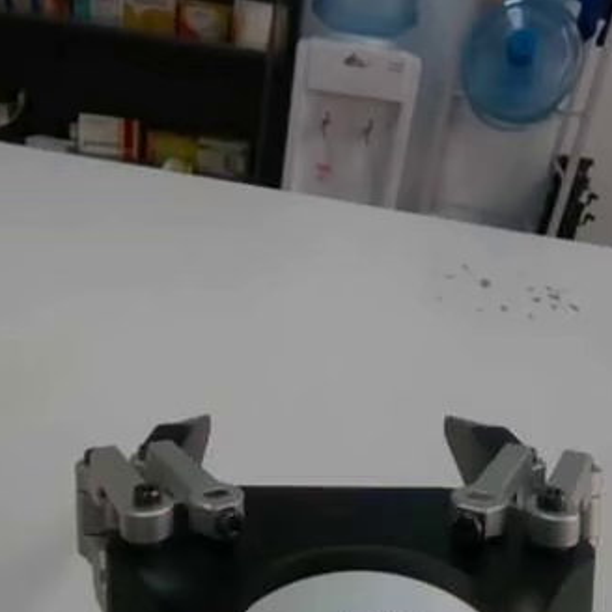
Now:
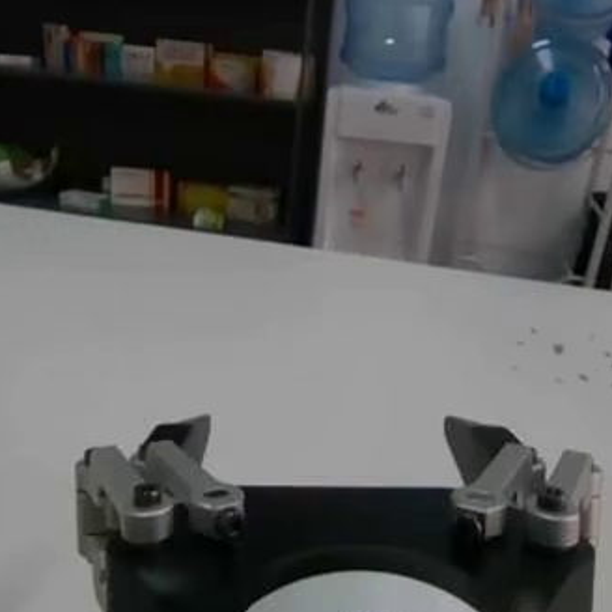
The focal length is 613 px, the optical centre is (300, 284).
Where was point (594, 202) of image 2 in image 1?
[558, 165]
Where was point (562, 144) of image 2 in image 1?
[528, 105]
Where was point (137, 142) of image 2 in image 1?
[106, 89]
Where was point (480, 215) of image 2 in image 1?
[447, 175]
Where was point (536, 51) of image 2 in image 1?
[507, 8]
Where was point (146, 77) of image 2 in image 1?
[115, 21]
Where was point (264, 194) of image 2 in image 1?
[233, 147]
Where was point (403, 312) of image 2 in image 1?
[343, 247]
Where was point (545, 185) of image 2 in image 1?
[512, 147]
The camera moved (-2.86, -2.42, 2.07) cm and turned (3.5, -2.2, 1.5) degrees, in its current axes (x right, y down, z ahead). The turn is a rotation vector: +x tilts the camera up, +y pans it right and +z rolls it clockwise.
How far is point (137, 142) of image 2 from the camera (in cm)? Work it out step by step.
Same point in image 1: (106, 89)
Lens distortion: small
With the camera's turn undone = (106, 89) rotated by (-3.5, 2.2, -1.5) degrees = (130, 136)
Disparity in x = 130 − 137 = -7 px, too small to triangulate
Estimated depth ≈ 191.1 cm
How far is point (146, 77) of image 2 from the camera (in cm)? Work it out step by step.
Same point in image 1: (115, 21)
Lens distortion: small
With the camera's turn undone = (115, 21) rotated by (-3.5, 2.2, -1.5) degrees = (138, 71)
Disparity in x = 138 − 146 = -8 px, too small to triangulate
Estimated depth ≈ 176.7 cm
